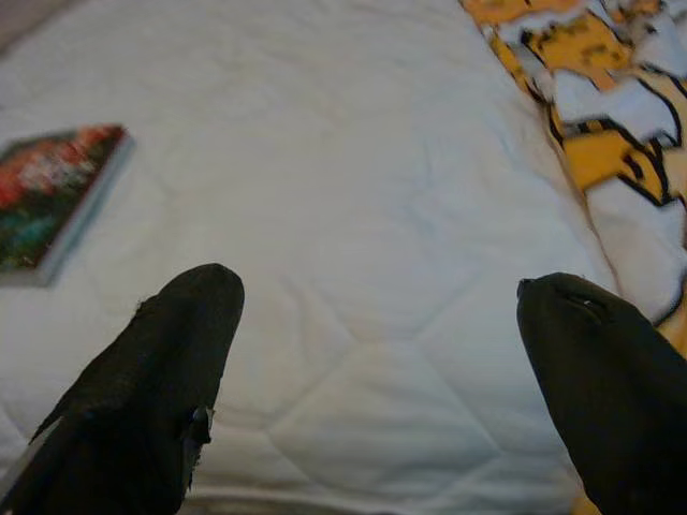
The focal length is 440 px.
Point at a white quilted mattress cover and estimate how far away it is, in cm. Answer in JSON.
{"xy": [345, 150], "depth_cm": 42.4}
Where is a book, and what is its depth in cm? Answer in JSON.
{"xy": [56, 176], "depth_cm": 40.8}
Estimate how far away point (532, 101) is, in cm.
45.0
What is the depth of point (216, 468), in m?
0.282
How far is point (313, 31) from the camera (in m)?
0.639
